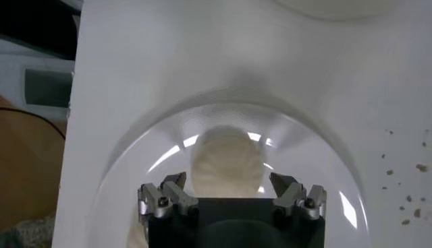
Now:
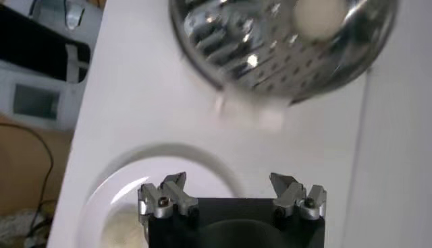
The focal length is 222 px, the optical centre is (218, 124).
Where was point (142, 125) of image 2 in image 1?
[176, 64]
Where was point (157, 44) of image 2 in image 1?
out of view
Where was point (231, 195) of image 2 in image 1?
[338, 169]
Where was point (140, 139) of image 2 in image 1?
[174, 87]
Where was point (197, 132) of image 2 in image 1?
[267, 67]
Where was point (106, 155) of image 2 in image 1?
[124, 118]
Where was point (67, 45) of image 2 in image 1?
[73, 16]
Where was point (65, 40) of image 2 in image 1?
[72, 11]
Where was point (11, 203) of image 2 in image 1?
[41, 206]
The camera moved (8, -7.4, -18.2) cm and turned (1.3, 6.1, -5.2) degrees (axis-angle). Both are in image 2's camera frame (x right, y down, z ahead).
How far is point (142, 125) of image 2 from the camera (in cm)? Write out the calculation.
Match in image 1: (176, 64)
Lens distortion: small
With the camera's turn undone = (176, 64) rotated by (-1.3, -6.1, 5.2) degrees = (157, 63)
Shift in y = 63 - 125 = -62 px
Pixels from centre = 63 - 124 = -61 px
Depth = (focal length * move down - pixels from centre * move ahead) / shift = (222 * (-7.4) - (-61) * (-18.2)) / (-62) = (-1642.8 - 1110.2) / (-62) = -2753 / (-62) = 44.4 cm
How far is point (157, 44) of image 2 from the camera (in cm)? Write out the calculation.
Match in image 1: out of view, so can't triangulate
Depth by eye ~ 45.3 cm
